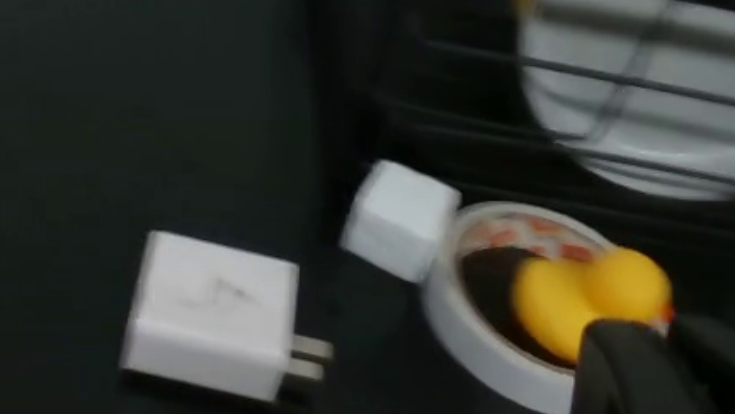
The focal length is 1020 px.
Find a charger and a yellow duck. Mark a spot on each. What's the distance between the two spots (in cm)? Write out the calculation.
Charger: at (213, 307), depth ~ 35.3 cm
Yellow duck: at (560, 297), depth ~ 40.4 cm
Difference in the image plane ~ 13.4 cm
Depth difference = 40.4 - 35.3 = 5.1 cm
Distance = sqrt(difference in the image plane**2 + depth difference**2) = sqrt(13.4**2 + 5.1**2) = 14.3 cm
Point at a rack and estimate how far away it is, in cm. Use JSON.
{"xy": [470, 123], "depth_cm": 48.3}
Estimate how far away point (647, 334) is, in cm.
10.2
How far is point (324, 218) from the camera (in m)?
0.449
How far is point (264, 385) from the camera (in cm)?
35.3
